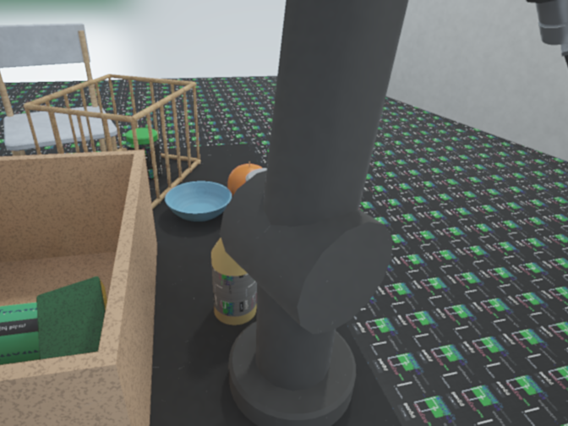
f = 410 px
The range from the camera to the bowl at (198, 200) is 79 cm.
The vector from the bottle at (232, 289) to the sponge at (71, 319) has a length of 18 cm.
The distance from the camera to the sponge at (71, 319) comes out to 41 cm.
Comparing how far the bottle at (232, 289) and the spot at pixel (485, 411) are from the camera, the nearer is the bottle at (232, 289).
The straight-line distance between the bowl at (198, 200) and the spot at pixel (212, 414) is 45 cm.
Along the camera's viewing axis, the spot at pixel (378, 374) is 132 cm out.
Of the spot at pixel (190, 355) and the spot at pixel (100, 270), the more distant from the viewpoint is the spot at pixel (100, 270).
